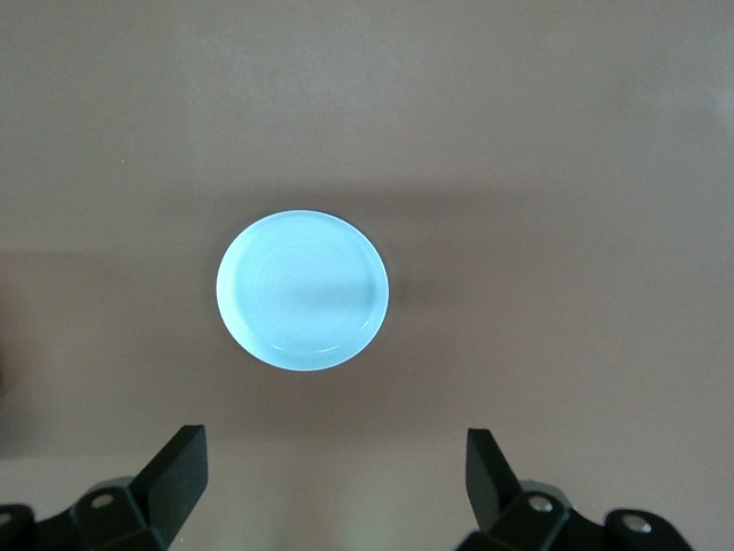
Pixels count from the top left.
1. The blue plate at (303, 288) — depth? Reply in plain English.
493 millimeters, roughly.
2. Camera distance of pixel (372, 111)? Reply in plain English.
446 millimeters, roughly.
3. At what distance from the camera does pixel (408, 234) appear? Reply in plain English.
488 millimeters or so.
4. From the camera, how far is pixel (125, 300)? Reply in plain English.
486 millimeters or so.
